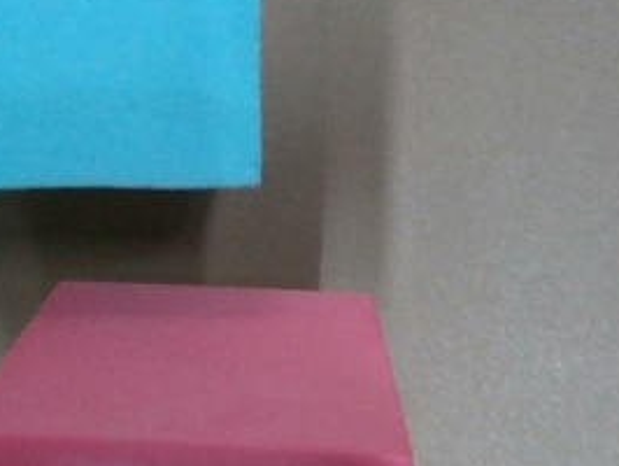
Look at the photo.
how far behind the spot at pixel (168, 434), depth-wise, is the spot at pixel (266, 199) in metres? Number only.
0.082
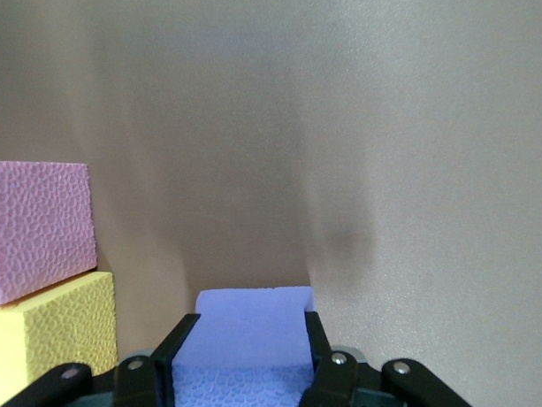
how far behind the spot at pixel (293, 315), depth-wise, is the spot at pixel (387, 188) in metres? Number only.
0.026
